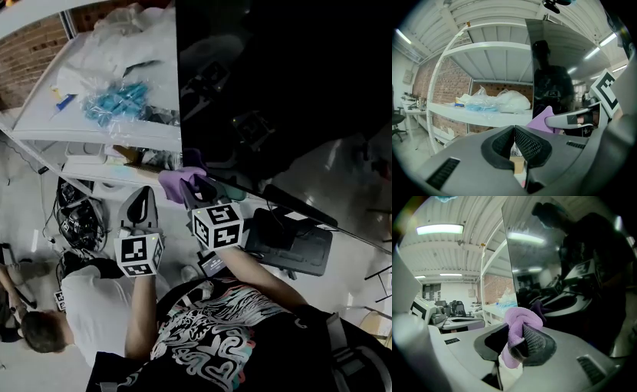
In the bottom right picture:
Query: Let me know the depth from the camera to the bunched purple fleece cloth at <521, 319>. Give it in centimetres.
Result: 9.9
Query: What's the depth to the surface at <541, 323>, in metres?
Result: 0.101
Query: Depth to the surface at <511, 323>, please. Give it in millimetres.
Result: 96
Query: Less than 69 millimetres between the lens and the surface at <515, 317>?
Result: Nope
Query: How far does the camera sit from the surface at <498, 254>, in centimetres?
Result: 38.9
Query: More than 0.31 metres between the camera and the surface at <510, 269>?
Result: Yep
